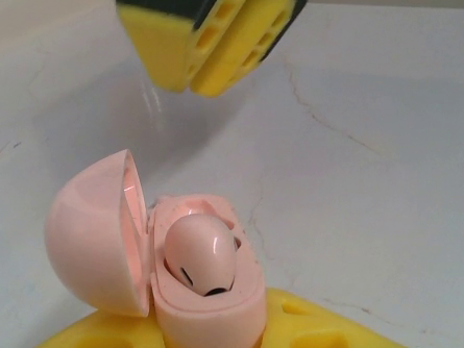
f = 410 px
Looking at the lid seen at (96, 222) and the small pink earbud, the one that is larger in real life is the lid.
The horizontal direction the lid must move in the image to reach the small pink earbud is right.
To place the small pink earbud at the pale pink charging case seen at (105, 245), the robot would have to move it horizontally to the left in the image.
